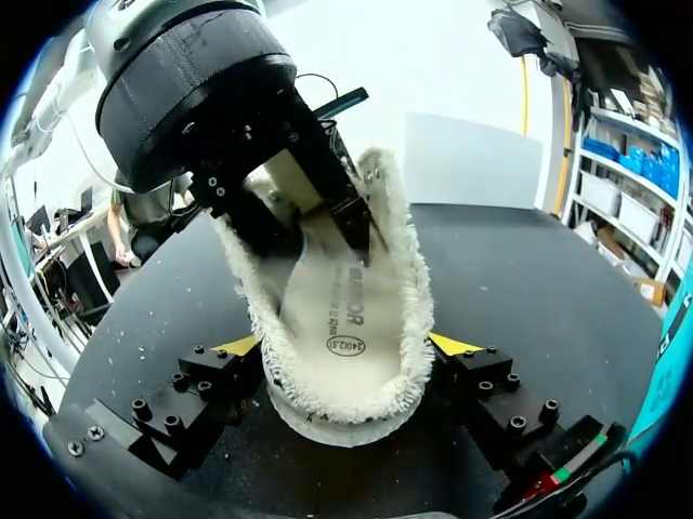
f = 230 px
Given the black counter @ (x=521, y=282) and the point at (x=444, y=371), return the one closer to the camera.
the point at (x=444, y=371)
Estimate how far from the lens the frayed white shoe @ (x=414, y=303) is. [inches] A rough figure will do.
roughly 3 inches
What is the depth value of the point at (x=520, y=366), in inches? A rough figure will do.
roughly 4 inches
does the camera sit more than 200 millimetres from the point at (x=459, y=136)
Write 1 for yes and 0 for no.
1
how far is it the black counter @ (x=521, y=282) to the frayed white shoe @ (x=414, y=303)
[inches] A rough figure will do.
roughly 6 inches
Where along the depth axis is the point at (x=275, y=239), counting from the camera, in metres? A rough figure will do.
roughly 0.13 metres
